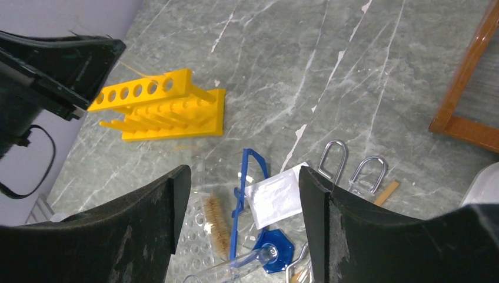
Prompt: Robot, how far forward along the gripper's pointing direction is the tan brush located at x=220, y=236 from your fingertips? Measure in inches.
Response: 1.9 in

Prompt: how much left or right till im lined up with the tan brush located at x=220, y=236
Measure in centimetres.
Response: left 4.2 cm

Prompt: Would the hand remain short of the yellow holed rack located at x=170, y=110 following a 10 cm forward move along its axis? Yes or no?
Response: yes

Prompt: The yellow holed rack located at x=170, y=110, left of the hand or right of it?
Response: left

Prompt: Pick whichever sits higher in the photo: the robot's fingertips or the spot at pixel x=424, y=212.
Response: the robot's fingertips

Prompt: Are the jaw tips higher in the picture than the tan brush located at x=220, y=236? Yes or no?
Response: yes

